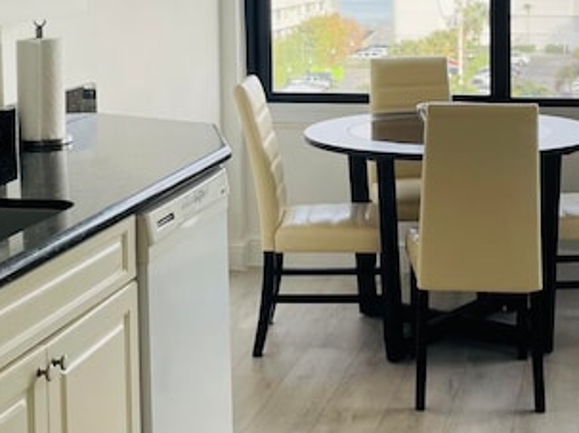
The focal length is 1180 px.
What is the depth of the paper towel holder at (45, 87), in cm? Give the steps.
Edges: (36, 24), (43, 150)
Real size ≈ 35.4 cm
Apparent size = sqrt((43 - 36)^2 + (150 - 24)^2) = 126 px
Depth = focal length * real size / apparent size = 1180 * 35.4 / 126 = 331.5 cm
